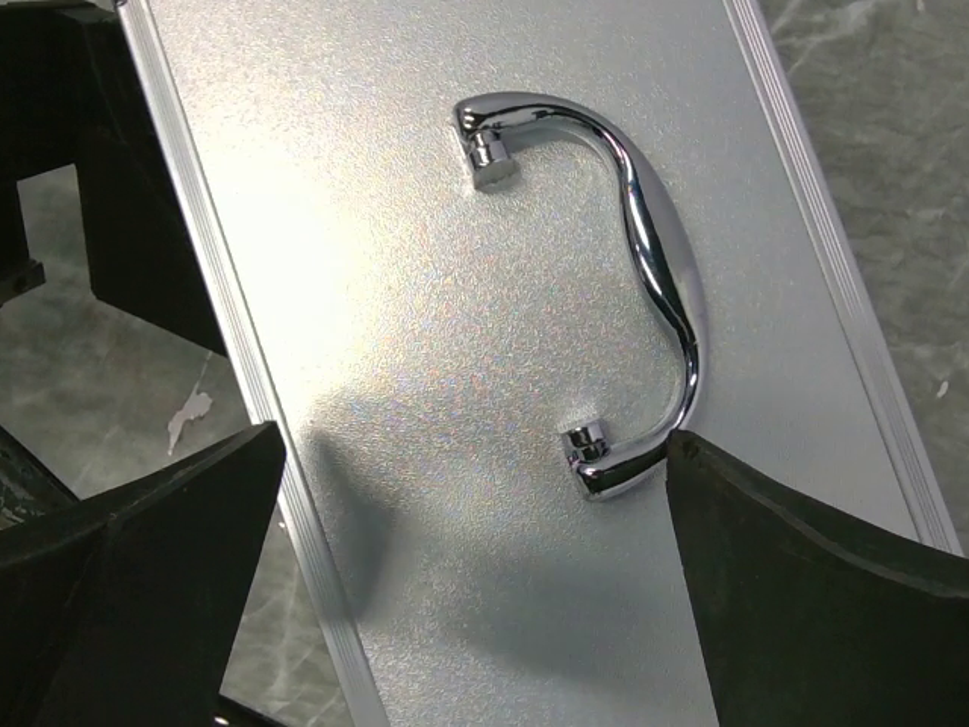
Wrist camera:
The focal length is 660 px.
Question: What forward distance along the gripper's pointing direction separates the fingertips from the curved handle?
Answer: around 2.6 inches

